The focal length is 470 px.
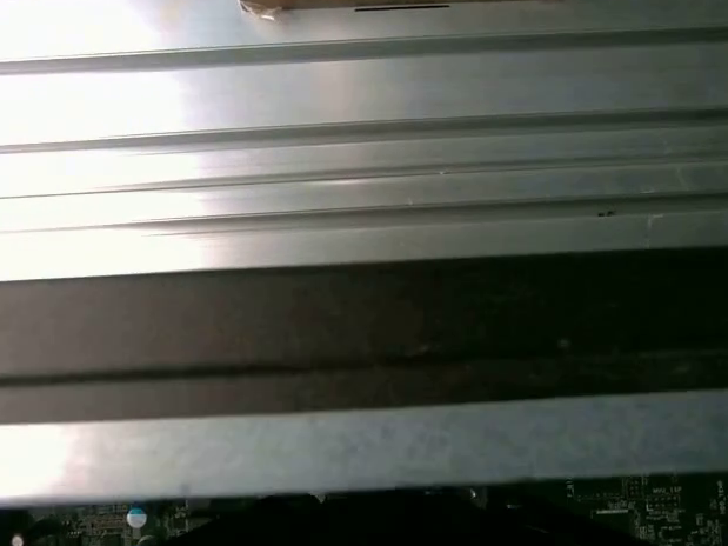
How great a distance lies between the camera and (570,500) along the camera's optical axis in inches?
7.16

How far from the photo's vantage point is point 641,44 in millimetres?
219

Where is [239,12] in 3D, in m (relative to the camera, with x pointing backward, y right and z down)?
(-0.217, -0.058, -0.122)

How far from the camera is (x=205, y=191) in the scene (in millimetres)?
217

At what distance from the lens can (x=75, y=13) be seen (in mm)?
217

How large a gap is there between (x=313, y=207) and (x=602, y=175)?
0.449ft

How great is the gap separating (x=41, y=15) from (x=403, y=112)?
0.18m

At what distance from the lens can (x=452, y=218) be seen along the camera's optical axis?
0.717 ft

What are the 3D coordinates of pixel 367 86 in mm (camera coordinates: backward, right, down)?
(-217, 2, -87)

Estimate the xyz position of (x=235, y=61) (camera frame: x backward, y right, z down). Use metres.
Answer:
(-0.217, -0.060, -0.099)

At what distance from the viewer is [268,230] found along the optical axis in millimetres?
217

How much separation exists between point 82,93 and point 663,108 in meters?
0.27

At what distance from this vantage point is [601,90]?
218 mm

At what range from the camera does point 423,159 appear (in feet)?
0.72

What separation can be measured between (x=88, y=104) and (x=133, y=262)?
0.252 feet

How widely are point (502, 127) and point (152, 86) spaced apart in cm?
16.5

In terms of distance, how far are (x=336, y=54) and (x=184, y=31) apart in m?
0.07

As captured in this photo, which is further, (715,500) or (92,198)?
(92,198)

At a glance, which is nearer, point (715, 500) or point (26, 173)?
point (715, 500)

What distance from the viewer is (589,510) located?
0.18 m
